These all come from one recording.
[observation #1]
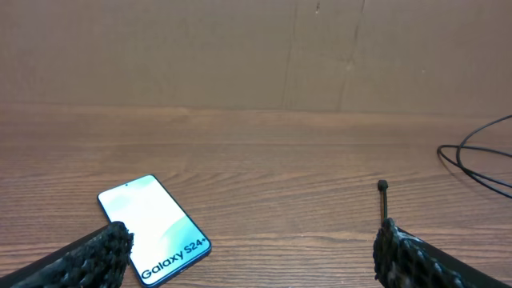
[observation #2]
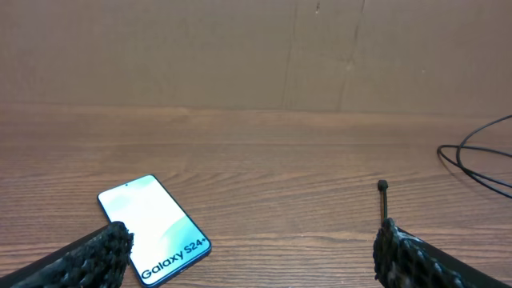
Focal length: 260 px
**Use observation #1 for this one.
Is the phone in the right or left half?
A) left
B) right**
A

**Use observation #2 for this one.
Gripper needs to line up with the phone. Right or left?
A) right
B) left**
B

